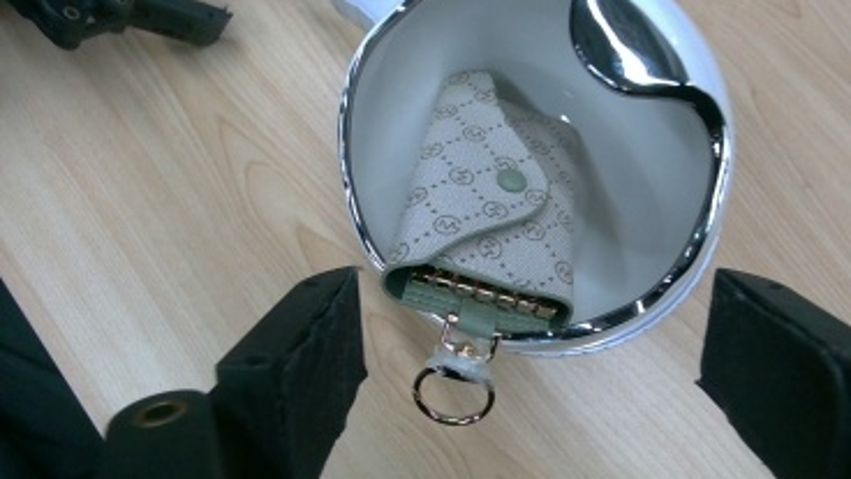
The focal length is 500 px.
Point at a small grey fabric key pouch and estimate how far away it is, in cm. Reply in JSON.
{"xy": [477, 269], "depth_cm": 15.9}
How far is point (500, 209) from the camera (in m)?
0.168
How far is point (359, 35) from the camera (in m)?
0.263
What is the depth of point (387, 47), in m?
0.176
